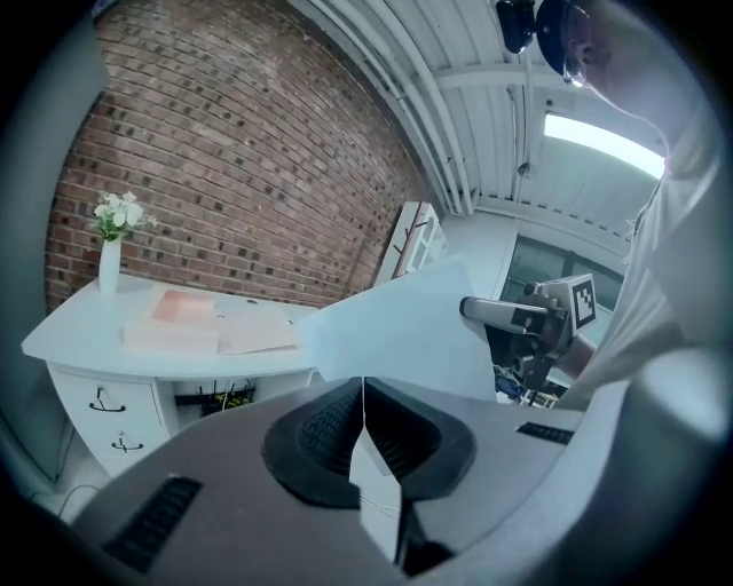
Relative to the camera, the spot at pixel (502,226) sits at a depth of 7.0 feet.
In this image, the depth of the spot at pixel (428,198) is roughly 6.8 feet.
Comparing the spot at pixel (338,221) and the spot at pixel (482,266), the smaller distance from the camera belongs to the spot at pixel (338,221).
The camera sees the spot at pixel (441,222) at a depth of 8.7 feet.
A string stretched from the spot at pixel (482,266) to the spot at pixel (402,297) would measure 8.9 feet.
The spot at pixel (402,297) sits 0.6 feet from the camera.
